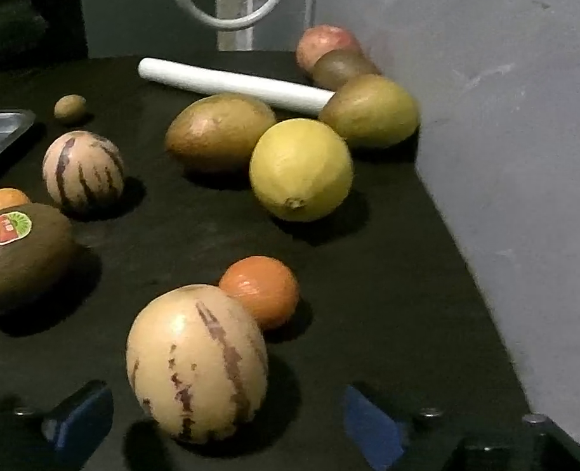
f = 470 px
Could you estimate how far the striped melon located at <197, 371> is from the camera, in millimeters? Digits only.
136
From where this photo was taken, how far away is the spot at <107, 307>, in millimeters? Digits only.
210
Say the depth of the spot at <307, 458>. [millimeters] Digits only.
160
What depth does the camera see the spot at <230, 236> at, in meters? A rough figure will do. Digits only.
0.26
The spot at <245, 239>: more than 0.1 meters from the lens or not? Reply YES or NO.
YES
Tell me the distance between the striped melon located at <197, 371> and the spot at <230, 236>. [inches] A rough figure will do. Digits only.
5
